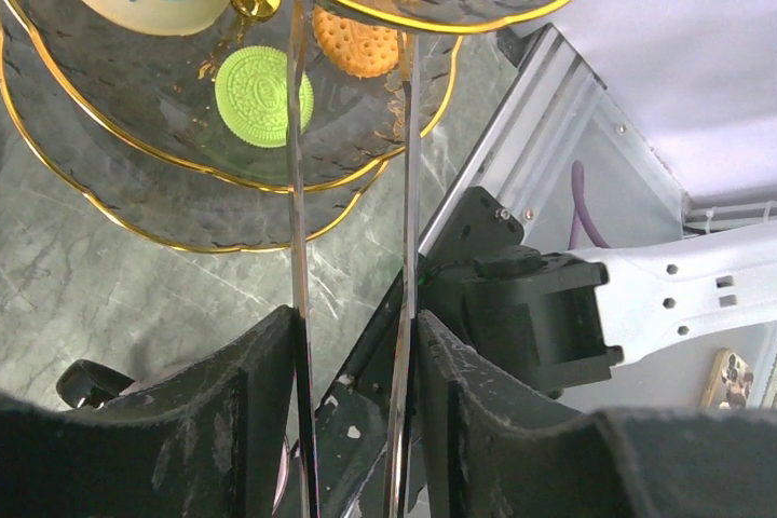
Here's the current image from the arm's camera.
**Question:** Would the tray @ (135, 76) mostly fit inside a crop of the image's right half?
**Answer:** No

**Question:** Pulling the green treat @ (249, 86) toward the side edge of the photo it's closest to: right or left?
**Answer:** Left

**Question:** To tow the tray @ (135, 76) closer to the centre of the photo, which side of it should the rope be tied to, right or left?
**Answer:** Right

